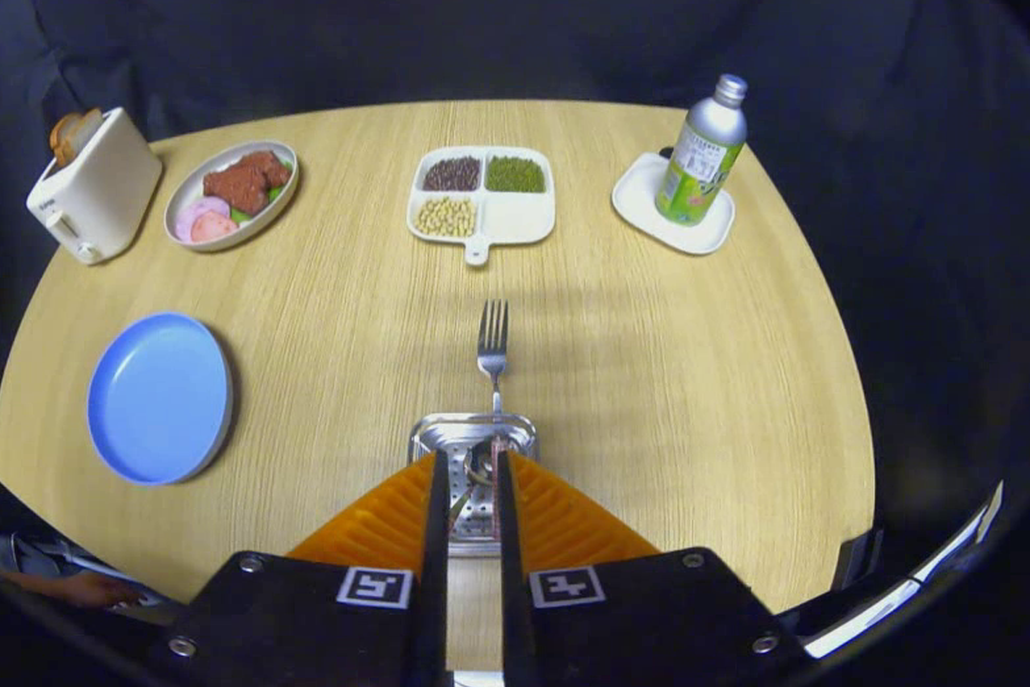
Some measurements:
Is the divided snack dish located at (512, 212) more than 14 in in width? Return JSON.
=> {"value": false}
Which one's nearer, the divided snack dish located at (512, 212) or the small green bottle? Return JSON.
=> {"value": "small green bottle"}
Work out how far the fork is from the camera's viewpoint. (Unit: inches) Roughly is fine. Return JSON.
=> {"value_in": 16}
